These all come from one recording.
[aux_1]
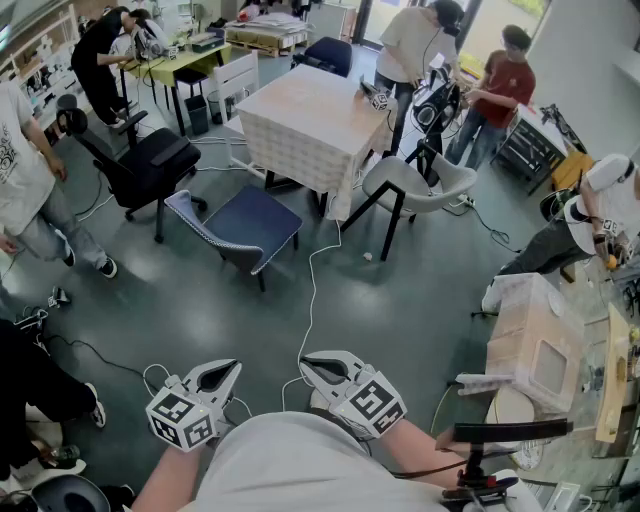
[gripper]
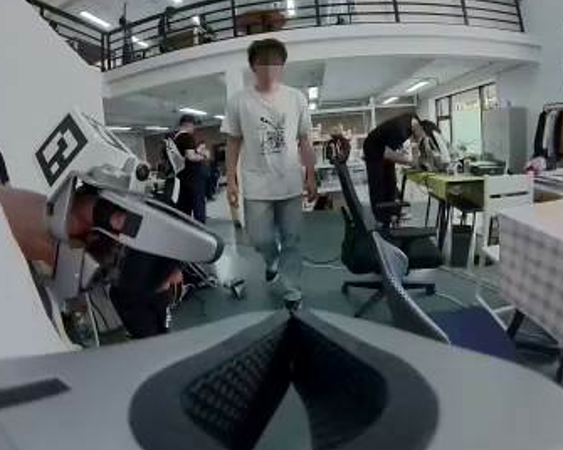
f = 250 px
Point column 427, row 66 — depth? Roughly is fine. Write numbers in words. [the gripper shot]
Three hundred ninety-nine centimetres.

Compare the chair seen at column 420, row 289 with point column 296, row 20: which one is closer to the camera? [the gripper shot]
The chair seen at column 420, row 289.

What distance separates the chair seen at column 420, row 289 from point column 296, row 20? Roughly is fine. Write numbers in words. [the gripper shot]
Four hundred thirty-nine centimetres.

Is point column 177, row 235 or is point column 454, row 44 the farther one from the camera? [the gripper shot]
Point column 454, row 44.

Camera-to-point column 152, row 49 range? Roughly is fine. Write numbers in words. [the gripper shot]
Three hundred eighty-two centimetres.

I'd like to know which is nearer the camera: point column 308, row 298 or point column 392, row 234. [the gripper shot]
Point column 392, row 234.

